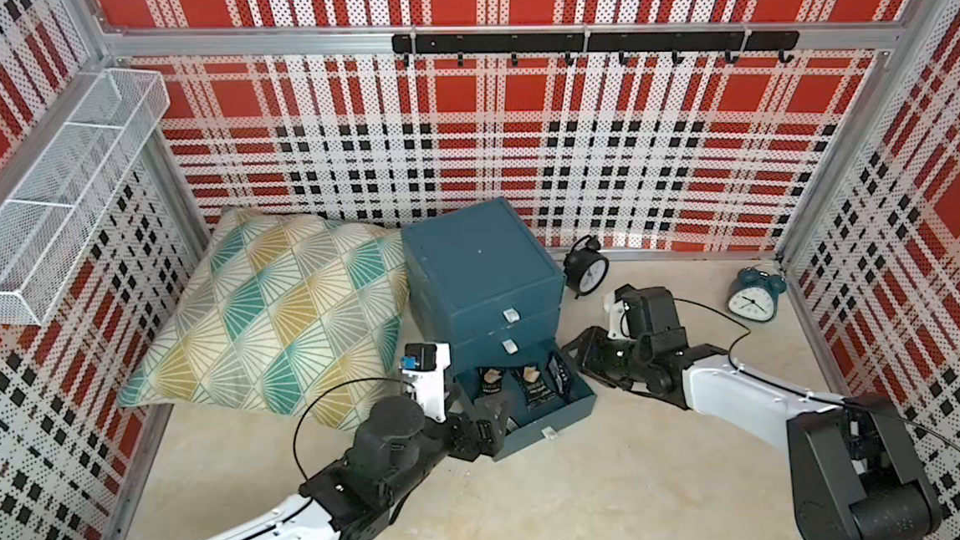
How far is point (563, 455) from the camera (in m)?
0.957
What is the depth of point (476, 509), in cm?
91.1
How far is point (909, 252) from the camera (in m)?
0.943
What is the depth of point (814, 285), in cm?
120.2
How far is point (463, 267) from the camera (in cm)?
91.5
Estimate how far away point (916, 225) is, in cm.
92.1
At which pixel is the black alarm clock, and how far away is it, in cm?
(586, 267), 112.4 cm
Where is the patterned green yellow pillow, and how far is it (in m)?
(294, 316), 0.943 m
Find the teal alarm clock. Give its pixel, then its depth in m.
(754, 293), 1.098 m
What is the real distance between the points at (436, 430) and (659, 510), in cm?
40.4
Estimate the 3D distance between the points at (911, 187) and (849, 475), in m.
0.655
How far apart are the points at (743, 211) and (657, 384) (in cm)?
65.0
